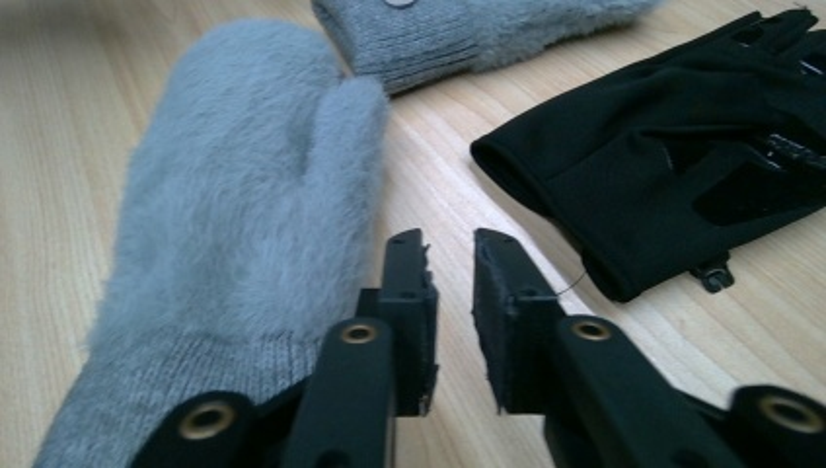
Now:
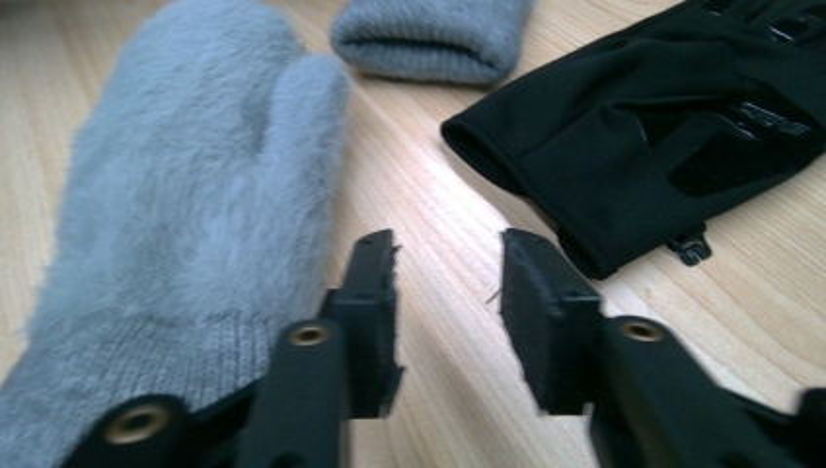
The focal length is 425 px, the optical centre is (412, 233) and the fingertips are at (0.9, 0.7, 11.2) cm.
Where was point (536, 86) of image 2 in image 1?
[565, 111]
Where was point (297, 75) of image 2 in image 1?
[339, 98]
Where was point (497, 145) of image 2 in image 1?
[526, 166]
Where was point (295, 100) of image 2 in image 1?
[338, 123]
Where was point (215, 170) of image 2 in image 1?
[264, 191]
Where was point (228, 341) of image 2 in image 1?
[281, 360]
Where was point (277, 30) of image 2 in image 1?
[318, 54]
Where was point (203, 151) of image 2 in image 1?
[253, 172]
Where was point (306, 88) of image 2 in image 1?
[349, 112]
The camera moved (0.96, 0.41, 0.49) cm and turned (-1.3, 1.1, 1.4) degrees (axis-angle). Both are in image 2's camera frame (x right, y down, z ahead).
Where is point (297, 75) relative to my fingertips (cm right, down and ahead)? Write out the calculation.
Match in image 1: (339, 98)
Lens distortion: small
Corrected for the turn = (339, 98) rotated by (1.3, -1.1, -1.4) degrees = (327, 89)
Disparity in x = 327 − 297 = 30 px
Pixels from centre = 327 − 412 = -85 px
Depth = (focal length × move right − pixels from centre × move ahead) ÷ disparity = (425 × 0.96 − (-85) × 0.49) ÷ 30 = (408 − (-41.65)) ÷ 30 = 449.65 ÷ 30 = 15.0 cm
Right of the camera = (x − centre x) × depth ÷ focal length = (297 − 412) × 15.0 ÷ 425 = -4.1 cm
Down from the camera = (y − centre y) × depth ÷ focal length = (75 − 233) × 15.0 ÷ 425 = -5.6 cm
Offset = (right, down, depth) − fingertips = (-4.1, -5.6, 15.0) − (0.9, 0.7, 11.2) = (-5.0, -6.3, 3.8) cm
Would the fingertips close on that exact spot? no
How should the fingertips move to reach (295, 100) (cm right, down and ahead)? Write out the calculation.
Match in image 1: (338, 123)
Lens distortion: small
Corrected for the turn = (338, 123) rotated by (1.3, -1.1, -1.4) degrees = (326, 114)
Disparity in x = 326 − 295 = 31 px
Pixels from centre = 326 − 412 = -86 px
Depth = (focal length × move right − pixels from centre × move ahead) ÷ disparity = (425 × 0.96 − (-86) × 0.49) ÷ 31 = (408 − (-42.14)) ÷ 31 = 450.14 ÷ 31 = 14.5 cm
Right of the camera = (x − centre x) × depth ÷ focal length = (295 − 412) × 14.5 ÷ 425 = -4.0 cm
Down from the camera = (y − centre y) × depth ÷ focal length = (100 − 233) × 14.5 ÷ 425 = -4.5 cm
Offset = (right, down, depth) − fingertips = (-4.0, -4.5, 14.5) − (0.9, 0.7, 11.2) = (-4.9, -5.2, 3.3) cm
Would the fingertips close on that exact spot? no
